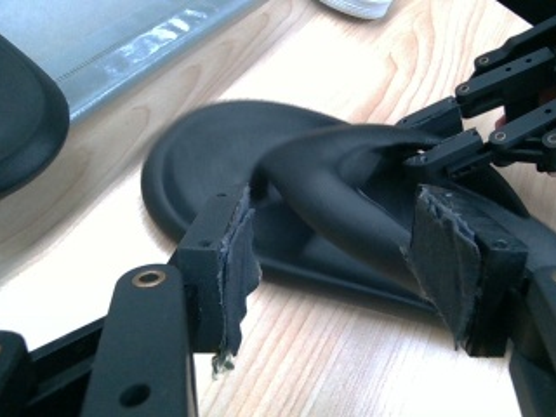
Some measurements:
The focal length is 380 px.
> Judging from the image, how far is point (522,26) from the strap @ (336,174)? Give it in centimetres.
37.9 centimetres
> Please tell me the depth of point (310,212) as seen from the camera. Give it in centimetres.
16.2 centimetres
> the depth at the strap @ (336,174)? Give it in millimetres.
168 millimetres
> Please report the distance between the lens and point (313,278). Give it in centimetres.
19.7 centimetres
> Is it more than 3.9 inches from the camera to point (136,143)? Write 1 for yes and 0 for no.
1
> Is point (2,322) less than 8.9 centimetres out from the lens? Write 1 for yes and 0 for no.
0
